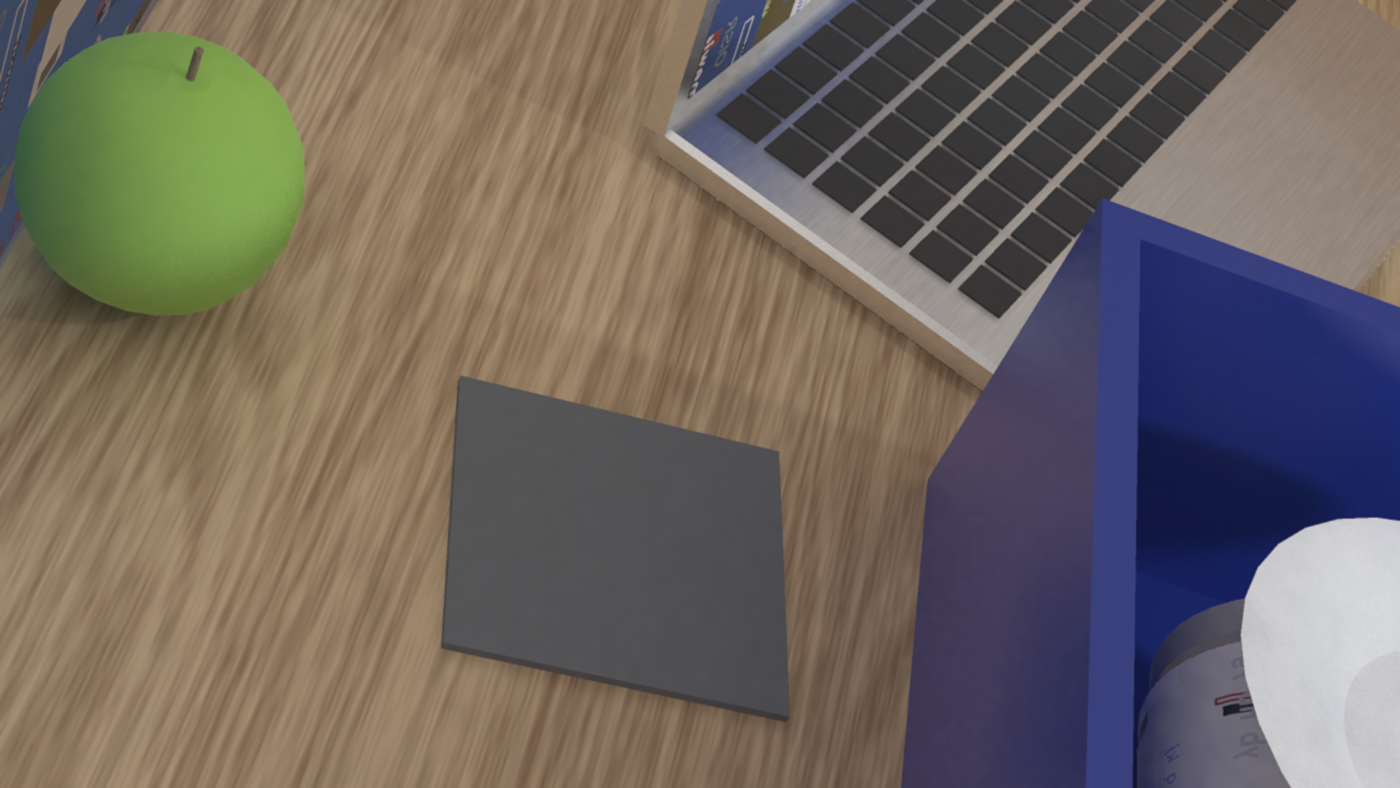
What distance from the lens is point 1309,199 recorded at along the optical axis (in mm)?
1018

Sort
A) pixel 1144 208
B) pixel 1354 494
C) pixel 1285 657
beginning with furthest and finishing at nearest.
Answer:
pixel 1144 208 → pixel 1354 494 → pixel 1285 657

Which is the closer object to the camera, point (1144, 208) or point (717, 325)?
point (717, 325)

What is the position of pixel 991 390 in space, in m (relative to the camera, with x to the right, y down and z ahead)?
(0.083, -0.001, 0.838)

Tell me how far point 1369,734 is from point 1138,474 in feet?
0.417

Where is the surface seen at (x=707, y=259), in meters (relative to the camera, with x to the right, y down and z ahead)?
(0.002, -0.041, 0.906)

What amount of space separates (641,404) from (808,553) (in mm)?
66

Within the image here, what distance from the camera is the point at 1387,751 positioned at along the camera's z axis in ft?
2.441

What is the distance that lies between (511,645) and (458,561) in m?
0.029

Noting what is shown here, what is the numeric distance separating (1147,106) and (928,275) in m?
0.145

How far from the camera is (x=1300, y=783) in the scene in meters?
0.702

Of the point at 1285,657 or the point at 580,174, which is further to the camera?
the point at 580,174

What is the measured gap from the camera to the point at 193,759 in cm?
71.7

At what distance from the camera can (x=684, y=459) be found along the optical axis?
84.0 cm

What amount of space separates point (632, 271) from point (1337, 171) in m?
0.287

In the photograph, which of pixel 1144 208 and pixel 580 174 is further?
pixel 1144 208

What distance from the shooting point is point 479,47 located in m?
0.935

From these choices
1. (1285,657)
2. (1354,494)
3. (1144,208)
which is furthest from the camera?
(1144,208)

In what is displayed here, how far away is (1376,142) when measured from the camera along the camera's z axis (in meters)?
1.056

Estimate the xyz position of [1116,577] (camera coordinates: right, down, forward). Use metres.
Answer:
(0.098, 0.043, 0.695)

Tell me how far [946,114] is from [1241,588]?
0.198 meters

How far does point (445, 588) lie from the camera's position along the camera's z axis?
780 mm

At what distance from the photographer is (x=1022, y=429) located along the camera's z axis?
793 mm
